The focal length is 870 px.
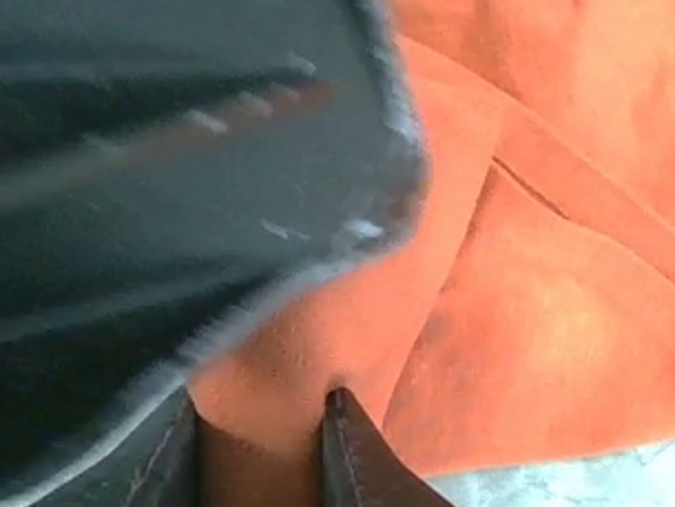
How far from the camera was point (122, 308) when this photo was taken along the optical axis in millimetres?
79

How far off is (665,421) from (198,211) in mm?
107

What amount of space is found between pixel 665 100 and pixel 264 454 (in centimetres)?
9.3

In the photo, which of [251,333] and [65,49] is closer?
[65,49]

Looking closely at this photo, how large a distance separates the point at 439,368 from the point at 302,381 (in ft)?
0.109

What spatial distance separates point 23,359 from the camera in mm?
69

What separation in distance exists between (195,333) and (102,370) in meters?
0.012

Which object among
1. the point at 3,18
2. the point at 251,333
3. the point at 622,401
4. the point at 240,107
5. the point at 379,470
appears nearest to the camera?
the point at 3,18

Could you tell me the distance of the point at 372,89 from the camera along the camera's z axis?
9.7cm

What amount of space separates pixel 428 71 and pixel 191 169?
0.076m

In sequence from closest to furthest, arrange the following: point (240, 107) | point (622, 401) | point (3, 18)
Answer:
1. point (3, 18)
2. point (240, 107)
3. point (622, 401)

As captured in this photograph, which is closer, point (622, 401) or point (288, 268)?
point (288, 268)

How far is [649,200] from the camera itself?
0.510ft

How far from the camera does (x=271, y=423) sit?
0.126 metres

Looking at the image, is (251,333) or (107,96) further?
(251,333)

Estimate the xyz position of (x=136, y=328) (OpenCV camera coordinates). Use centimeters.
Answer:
(-1.9, 0.7, 7.9)

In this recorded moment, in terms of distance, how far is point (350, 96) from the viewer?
0.094 meters

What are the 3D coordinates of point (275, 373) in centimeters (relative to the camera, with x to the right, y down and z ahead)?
(-0.9, 1.7, 12.6)

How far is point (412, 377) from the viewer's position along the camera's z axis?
151mm

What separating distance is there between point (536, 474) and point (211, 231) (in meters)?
0.106

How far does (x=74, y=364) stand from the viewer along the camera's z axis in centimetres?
7.3

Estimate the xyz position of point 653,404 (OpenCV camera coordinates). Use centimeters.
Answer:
(5.6, 2.7, 15.5)

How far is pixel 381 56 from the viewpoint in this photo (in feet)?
0.311
